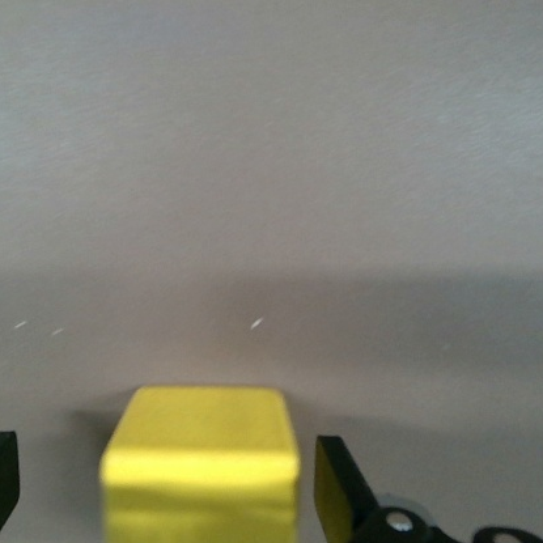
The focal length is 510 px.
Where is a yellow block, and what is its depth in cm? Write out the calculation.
Position in the image: (199, 467)
Edge pixels: (101, 481), (296, 481)
Span in pixels = 296 - 101 = 195 px
Actual span ≈ 4.8 cm
Distance = focal length × actual span / span in pixels = 510 × 4.8 / 195 = 12.6 cm
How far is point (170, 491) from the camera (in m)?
0.125
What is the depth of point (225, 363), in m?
0.173
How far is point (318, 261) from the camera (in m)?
0.167
